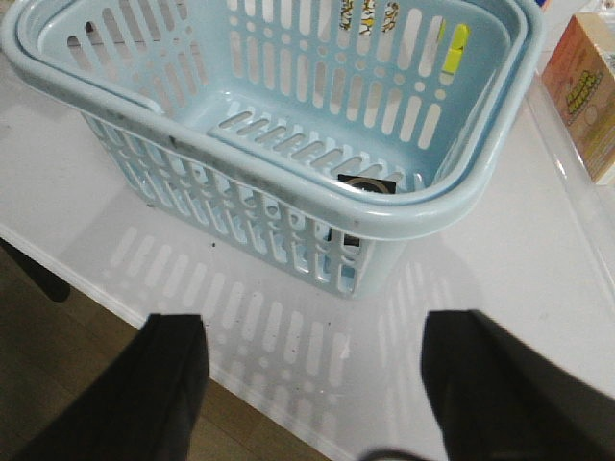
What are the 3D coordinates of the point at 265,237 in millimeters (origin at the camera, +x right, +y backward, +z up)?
(-30, -359, -14)

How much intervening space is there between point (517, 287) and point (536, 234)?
61mm

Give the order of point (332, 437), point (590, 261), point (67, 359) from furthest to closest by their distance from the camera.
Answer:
point (67, 359)
point (590, 261)
point (332, 437)

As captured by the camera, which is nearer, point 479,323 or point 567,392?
point 567,392

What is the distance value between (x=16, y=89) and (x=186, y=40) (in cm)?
22.8

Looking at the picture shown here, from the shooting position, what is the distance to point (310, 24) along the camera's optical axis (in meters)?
0.415

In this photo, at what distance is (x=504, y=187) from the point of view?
18.42 inches

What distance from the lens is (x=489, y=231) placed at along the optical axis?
1.445 ft

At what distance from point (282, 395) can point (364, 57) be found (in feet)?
0.944

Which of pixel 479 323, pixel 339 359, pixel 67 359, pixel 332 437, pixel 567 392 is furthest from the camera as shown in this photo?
pixel 67 359

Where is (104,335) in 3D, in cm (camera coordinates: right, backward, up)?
(-50.2, -119.5, -29.2)

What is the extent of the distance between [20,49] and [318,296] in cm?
27.4

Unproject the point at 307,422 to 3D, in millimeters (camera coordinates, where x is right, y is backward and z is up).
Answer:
(2, -350, -149)

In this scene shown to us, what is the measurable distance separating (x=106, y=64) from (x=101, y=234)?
0.489ft

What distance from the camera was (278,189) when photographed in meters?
0.242

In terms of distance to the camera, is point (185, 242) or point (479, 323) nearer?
point (479, 323)

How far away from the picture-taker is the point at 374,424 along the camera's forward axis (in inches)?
13.76

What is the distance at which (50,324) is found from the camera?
1214 millimetres

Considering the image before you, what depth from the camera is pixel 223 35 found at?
46.9 centimetres

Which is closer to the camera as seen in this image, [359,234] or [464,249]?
[359,234]

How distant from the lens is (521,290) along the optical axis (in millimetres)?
408

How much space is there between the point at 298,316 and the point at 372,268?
0.318 feet

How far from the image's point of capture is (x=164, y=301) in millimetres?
400
